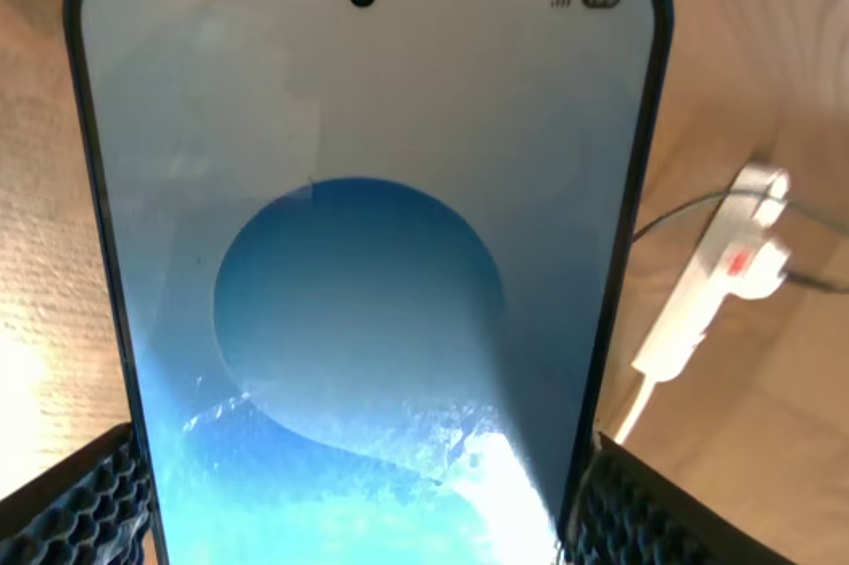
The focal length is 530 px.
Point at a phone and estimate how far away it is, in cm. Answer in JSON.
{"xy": [368, 144], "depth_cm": 7.1}
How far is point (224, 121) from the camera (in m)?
0.071
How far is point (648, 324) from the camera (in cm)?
48.2
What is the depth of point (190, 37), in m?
0.068
